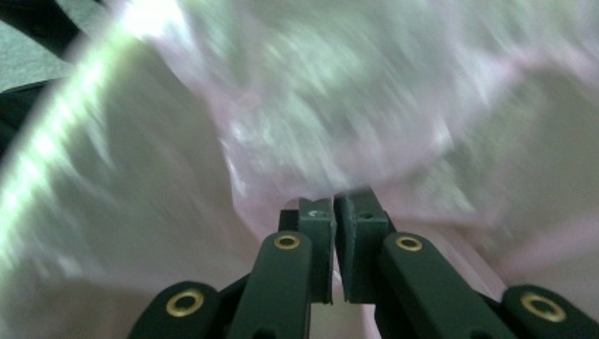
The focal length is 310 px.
viewer distance to the surface at (38, 100):
0.361 meters
closer one (the surface at (329, 225), the surface at (454, 297)):
the surface at (454, 297)
greater camera distance (the surface at (24, 113), the surface at (440, 274)):
the surface at (24, 113)
farther item, the surface at (60, 19) vs the surface at (553, 324):
the surface at (60, 19)
